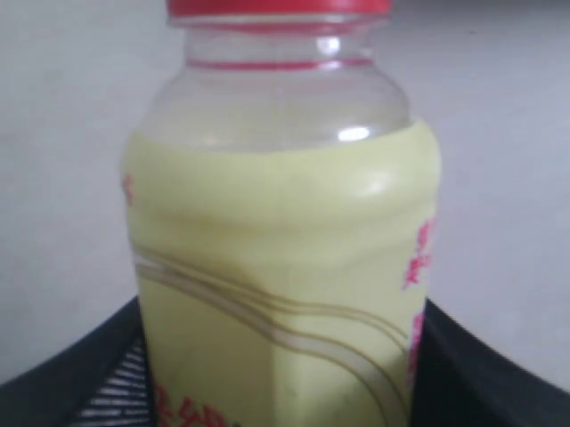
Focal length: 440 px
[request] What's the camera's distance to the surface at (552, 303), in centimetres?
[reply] 26.9 centimetres
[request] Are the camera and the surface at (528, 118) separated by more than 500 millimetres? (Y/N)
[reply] N
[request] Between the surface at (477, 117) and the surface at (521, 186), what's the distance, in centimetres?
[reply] 4.9 centimetres
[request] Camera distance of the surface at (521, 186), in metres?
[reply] 0.263 metres
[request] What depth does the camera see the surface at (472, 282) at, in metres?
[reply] 0.266 metres
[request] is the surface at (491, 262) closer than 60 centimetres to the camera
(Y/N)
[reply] Y
